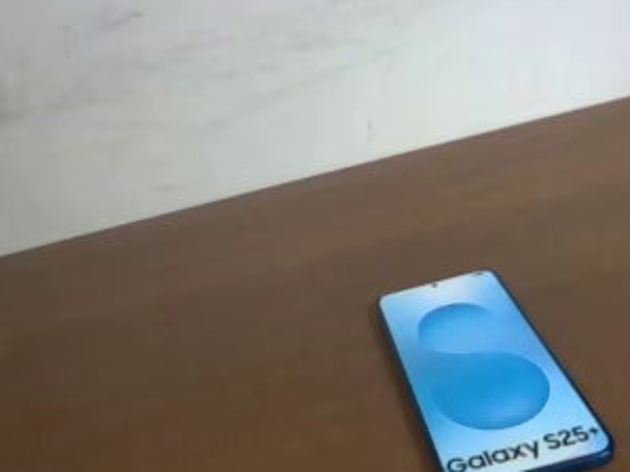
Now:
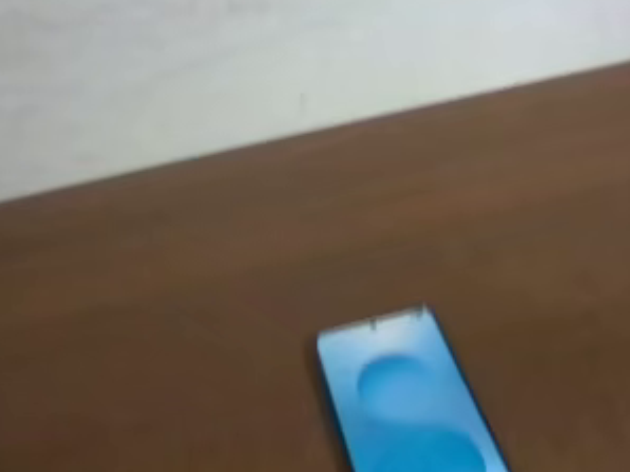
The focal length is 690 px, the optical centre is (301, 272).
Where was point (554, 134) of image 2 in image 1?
[617, 139]
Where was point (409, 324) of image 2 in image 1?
[470, 280]
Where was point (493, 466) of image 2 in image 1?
[557, 382]
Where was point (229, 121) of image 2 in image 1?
[304, 150]
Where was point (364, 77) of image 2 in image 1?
[428, 104]
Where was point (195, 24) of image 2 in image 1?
[271, 59]
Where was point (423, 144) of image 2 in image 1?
[488, 158]
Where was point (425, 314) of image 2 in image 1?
[487, 272]
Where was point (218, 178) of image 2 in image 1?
[295, 199]
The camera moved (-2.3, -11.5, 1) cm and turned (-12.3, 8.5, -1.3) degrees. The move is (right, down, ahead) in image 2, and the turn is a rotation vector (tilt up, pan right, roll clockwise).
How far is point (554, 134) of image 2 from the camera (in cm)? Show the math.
Same point in image 1: (617, 139)
Lens distortion: small
With the camera's turn undone = (617, 139) rotated by (12.3, -8.5, 1.3) degrees = (520, -5)
Shift in y = -5 - 134 = -139 px
Pixels from centre = -5 - 272 = -277 px
Depth = (focal length × move down - pixels from centre × move ahead) / shift = (690 × (-11.5) - (-277) × 1) / (-139) = (-7935 - (-277)) / (-139) = -7658 / (-139) = 55.1 cm
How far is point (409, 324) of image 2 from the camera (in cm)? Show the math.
Same point in image 1: (470, 280)
Lens distortion: small
With the camera's turn undone = (470, 280) rotated by (12.3, -8.5, 1.3) degrees = (368, 134)
Shift in y = 134 - 324 = -190 px
Pixels from centre = 134 - 272 = -138 px
Depth = (focal length × move down - pixels from centre × move ahead) / shift = (690 × (-11.5) - (-138) × 1) / (-190) = (-7935 - (-138)) / (-190) = -7797 / (-190) = 41.0 cm
